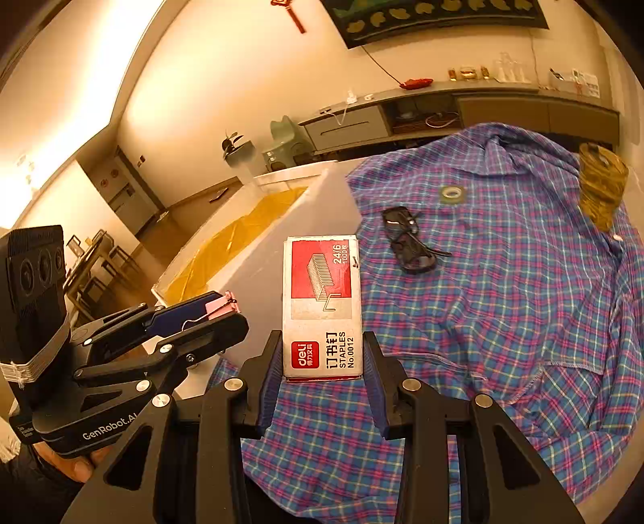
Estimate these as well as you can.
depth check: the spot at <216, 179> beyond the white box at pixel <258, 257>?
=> yes
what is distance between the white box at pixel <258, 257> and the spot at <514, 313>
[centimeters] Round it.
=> 28
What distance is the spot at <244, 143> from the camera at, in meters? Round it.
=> 2.17
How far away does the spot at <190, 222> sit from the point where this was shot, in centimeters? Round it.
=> 281
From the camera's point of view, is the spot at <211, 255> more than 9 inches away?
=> yes
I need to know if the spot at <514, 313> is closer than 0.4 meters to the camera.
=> yes
